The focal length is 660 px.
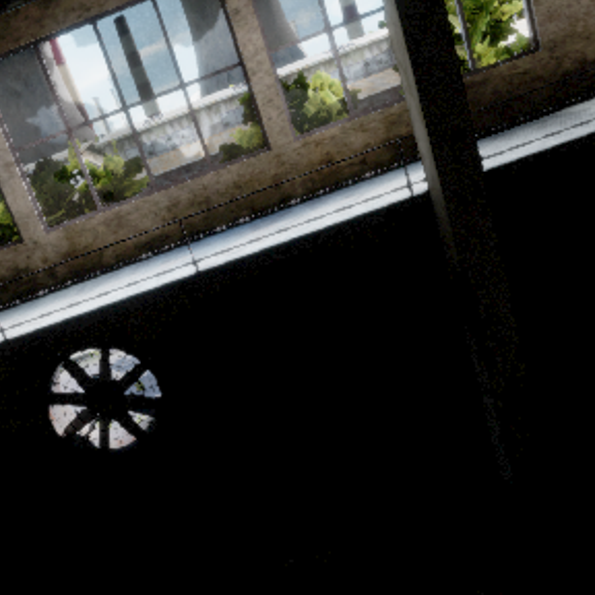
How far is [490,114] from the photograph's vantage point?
10588 millimetres

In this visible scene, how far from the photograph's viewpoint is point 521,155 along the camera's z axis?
326 inches

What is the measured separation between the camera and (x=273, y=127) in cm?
1013

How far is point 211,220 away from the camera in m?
10.3

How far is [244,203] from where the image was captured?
10.3m

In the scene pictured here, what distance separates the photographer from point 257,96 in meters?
9.99

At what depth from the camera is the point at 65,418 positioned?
11185 millimetres

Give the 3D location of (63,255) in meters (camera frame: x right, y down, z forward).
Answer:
(-3.76, -0.66, 10.07)

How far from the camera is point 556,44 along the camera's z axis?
1049 cm

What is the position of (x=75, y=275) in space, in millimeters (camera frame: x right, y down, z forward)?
(-3599, -338, 10168)

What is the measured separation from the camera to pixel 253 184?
33.7 feet

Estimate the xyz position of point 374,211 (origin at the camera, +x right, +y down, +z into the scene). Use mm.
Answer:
(828, -984, 8099)
